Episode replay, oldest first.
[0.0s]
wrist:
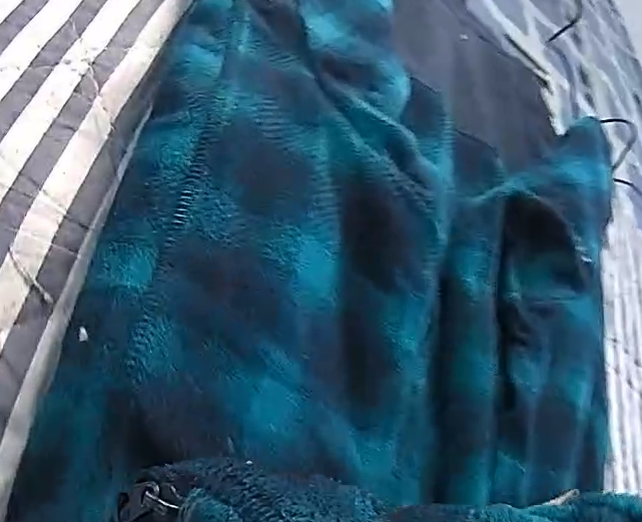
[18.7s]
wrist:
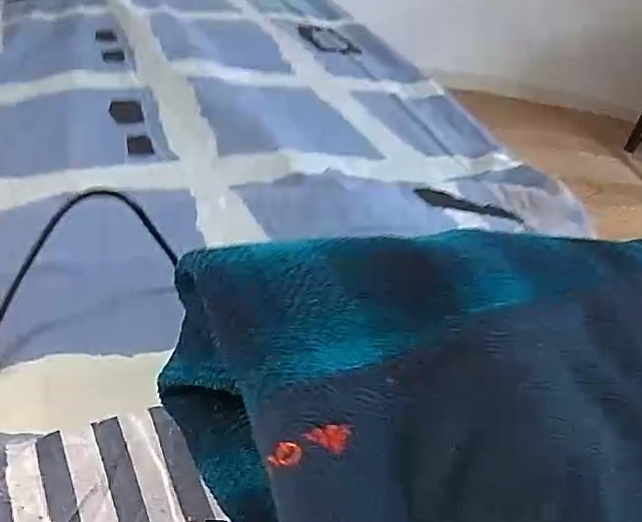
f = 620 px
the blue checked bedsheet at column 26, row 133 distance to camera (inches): 14.5
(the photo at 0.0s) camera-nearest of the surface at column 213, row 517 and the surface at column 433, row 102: surface at column 213, row 517
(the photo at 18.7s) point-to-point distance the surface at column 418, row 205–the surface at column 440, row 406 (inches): 9.2
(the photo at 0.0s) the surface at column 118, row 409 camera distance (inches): 5.8
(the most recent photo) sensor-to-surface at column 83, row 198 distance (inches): 12.7
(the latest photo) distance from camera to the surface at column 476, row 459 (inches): 5.8
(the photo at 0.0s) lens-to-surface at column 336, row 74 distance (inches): 10.1
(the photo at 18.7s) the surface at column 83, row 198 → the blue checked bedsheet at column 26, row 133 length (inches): 3.6
